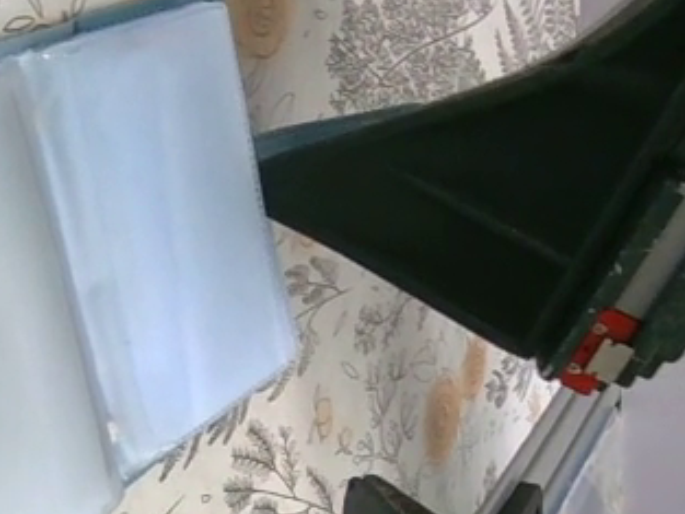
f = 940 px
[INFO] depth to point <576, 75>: 8.6 inches
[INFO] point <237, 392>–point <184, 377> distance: 0.8 inches
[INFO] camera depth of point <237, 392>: 9.4 inches
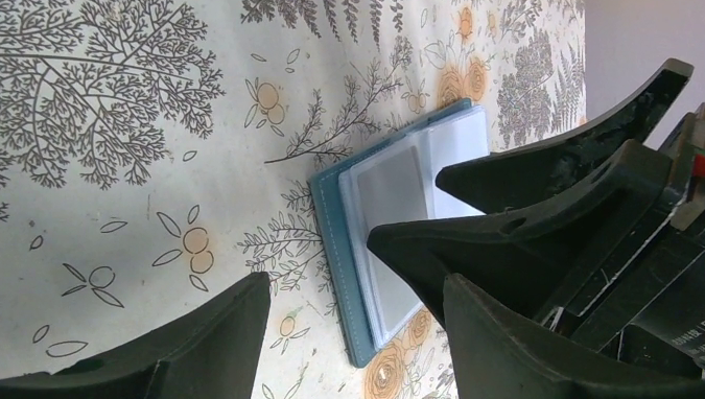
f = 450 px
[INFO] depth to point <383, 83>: 9.1 inches
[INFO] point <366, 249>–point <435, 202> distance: 2.7 inches
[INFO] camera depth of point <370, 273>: 8.6 inches
